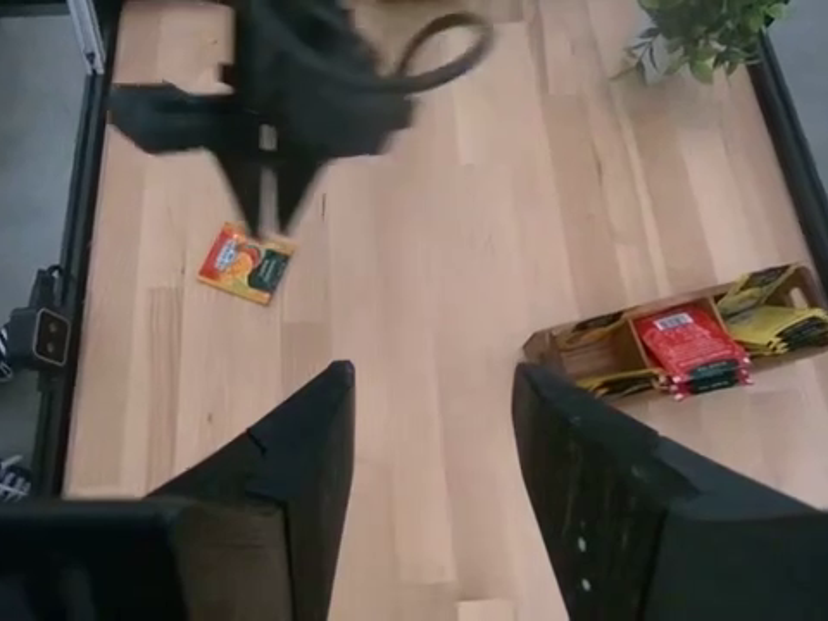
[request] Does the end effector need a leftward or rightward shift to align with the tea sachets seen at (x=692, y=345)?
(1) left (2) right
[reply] 2
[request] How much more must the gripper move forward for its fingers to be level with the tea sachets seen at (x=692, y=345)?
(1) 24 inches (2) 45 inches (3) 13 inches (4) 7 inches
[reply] 3
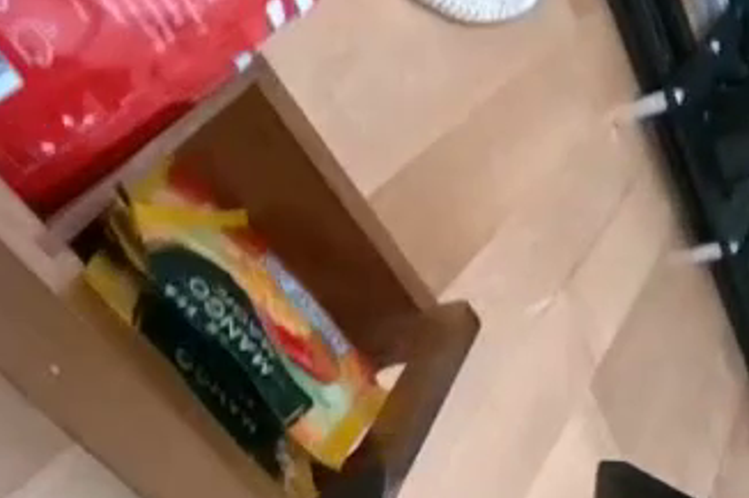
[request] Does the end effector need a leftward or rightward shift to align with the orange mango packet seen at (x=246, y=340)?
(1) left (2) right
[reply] 1
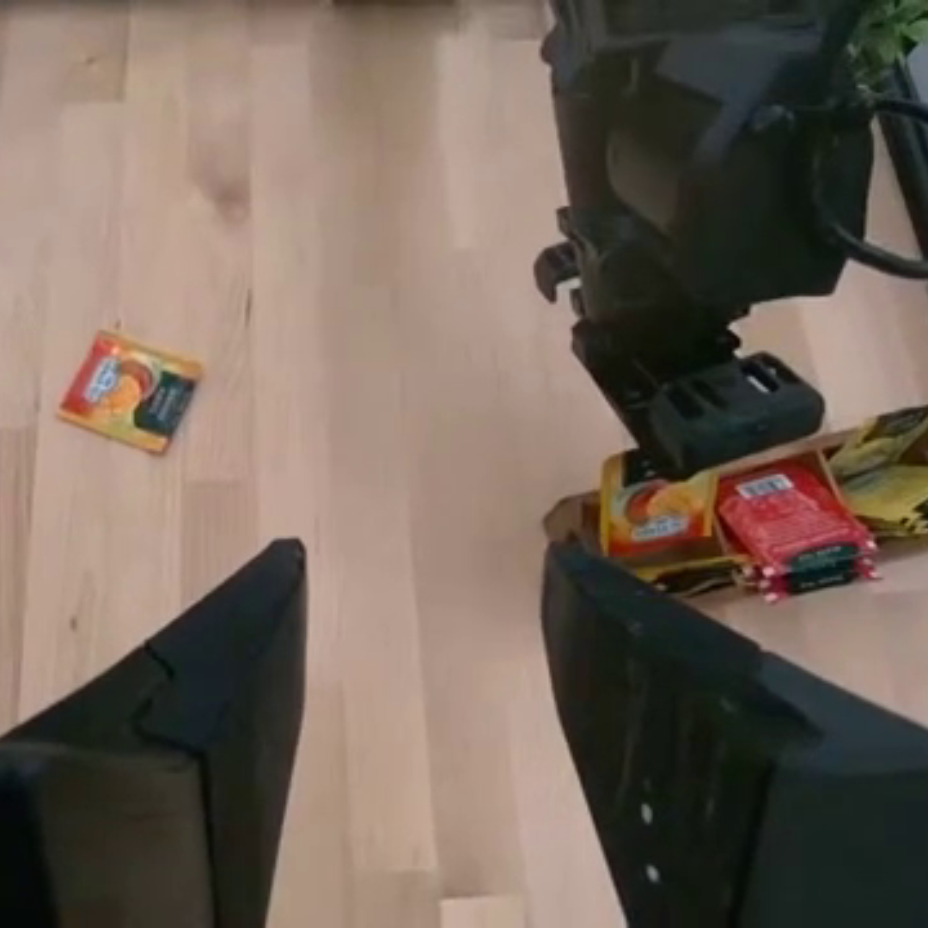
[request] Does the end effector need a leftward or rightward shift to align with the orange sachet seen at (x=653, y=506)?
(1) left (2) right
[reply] 2
